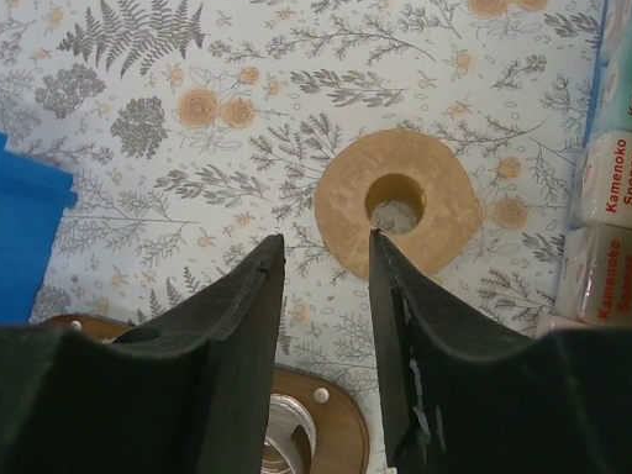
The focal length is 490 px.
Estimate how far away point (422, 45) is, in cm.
44.9
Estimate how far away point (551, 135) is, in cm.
42.0
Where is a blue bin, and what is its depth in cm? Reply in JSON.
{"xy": [1, 201], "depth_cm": 38.0}
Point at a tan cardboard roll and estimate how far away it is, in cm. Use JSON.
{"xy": [396, 164], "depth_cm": 32.3}
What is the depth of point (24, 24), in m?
0.505
